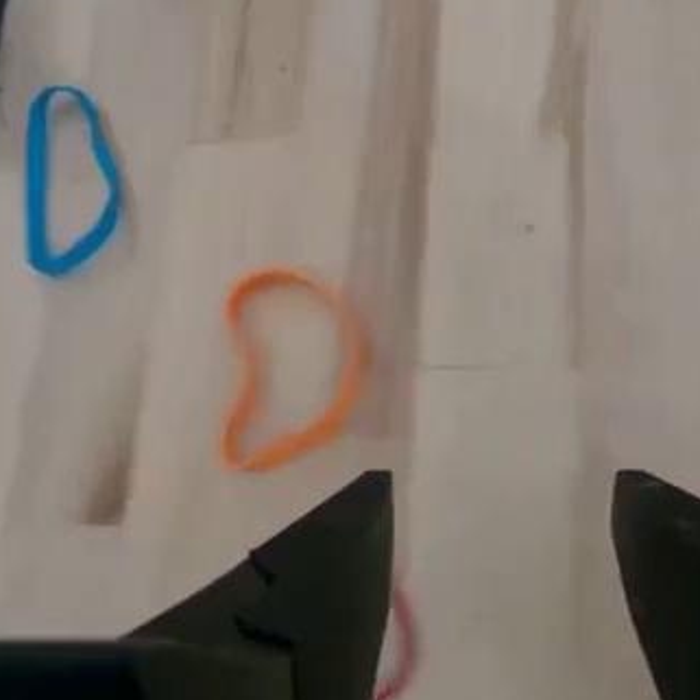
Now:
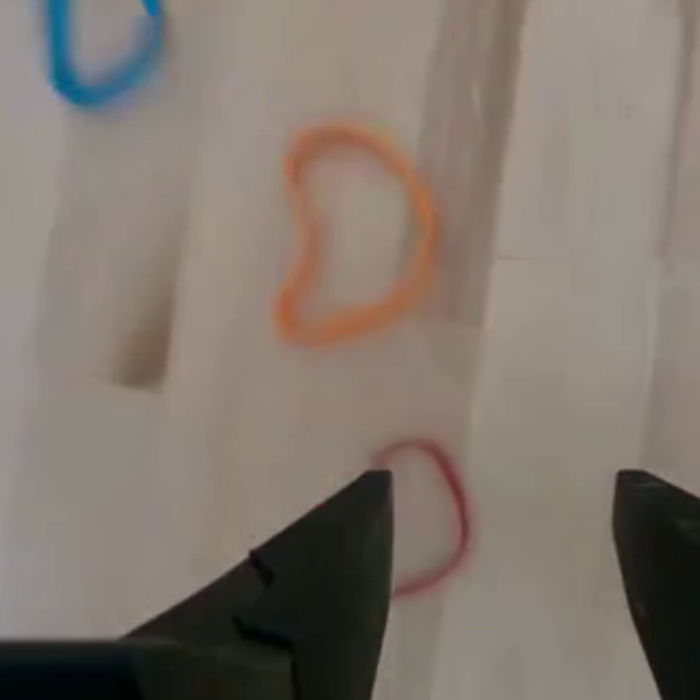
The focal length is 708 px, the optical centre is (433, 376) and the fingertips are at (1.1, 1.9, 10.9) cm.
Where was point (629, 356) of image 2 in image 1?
[554, 459]
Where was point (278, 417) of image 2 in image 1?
[227, 542]
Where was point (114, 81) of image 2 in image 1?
[82, 249]
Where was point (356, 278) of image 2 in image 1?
[294, 401]
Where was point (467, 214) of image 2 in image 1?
[393, 333]
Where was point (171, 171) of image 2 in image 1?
[129, 322]
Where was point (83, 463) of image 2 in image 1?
[51, 604]
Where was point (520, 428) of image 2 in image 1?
[457, 538]
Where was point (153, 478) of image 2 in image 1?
[113, 614]
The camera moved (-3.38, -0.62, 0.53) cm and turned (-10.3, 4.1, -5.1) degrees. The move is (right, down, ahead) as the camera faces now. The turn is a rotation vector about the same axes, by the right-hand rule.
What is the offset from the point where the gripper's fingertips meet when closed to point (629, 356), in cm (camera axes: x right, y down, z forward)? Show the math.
In image 1: (554, 459)
Lens distortion: small
Corrected for the turn = (554, 459) rotated by (10.3, -4.1, 5.1) degrees = (500, 339)
Disparity in x = 500 - 629 = -129 px
Pixels from centre = 500 - 433 = 67 px
Depth = (focal length × move right - pixels from centre × move ahead) / disparity = (708 × (-3.38) - 67 × 0.53) / (-129) = (-2393.04 - 35.51) / (-129) = -2428.55 / (-129) = 18.8 cm
Right of the camera = (x - centre x) × depth / focal length = (629 - 433) × 18.8 / 708 = 5.2 cm
Down from the camera = (y - centre y) × depth / focal length = (356 - 376) × 18.8 / 708 = -0.5 cm
From the fingertips = (right, down, depth) - fingertips = (5.2, -0.5, 18.8) - (1.1, 1.9, 10.9) = (4.1, -2.4, 7.9) cm
Between the fingers? no
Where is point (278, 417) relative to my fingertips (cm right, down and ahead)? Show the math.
In image 1: (227, 542)
Lens distortion: small
Corrected for the turn = (227, 542) rotated by (10.3, -4.1, 5.1) degrees = (168, 393)
Disparity in x = 168 - 278 = -110 px
Pixels from centre = 168 - 433 = -265 px
Depth = (focal length × move right - pixels from centre × move ahead) / disparity = (708 × (-3.38) - (-265) × 0.53) / (-110) = (-2393.04 - (-140.45)) / (-110) = -2252.59 / (-110) = 20.5 cm
Right of the camera = (x - centre x) × depth / focal length = (278 - 433) × 20.5 / 708 = -4.5 cm
Down from the camera = (y - centre y) × depth / focal length = (417 - 376) × 20.5 / 708 = 1.2 cm
From the fingertips = (right, down, depth) - fingertips = (-4.5, 1.2, 20.5) - (1.1, 1.9, 10.9) = (-5.6, -0.7, 9.6) cm
Between the fingers? no
